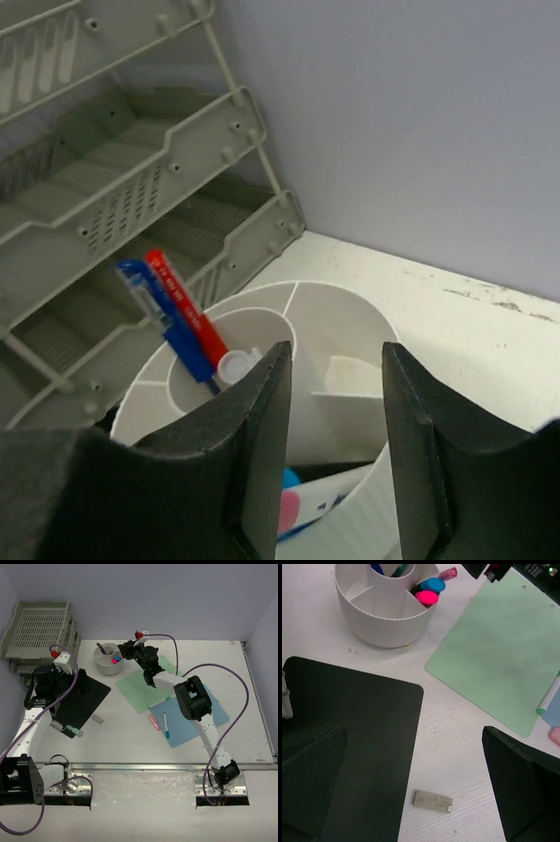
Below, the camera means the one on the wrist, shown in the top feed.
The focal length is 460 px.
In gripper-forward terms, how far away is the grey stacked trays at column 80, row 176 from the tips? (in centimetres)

31.1

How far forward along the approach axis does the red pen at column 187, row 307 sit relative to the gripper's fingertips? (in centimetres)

4.7

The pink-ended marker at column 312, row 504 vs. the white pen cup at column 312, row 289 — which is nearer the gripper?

pink-ended marker

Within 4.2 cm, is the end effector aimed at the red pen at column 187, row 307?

no

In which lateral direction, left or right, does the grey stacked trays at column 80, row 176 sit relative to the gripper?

left

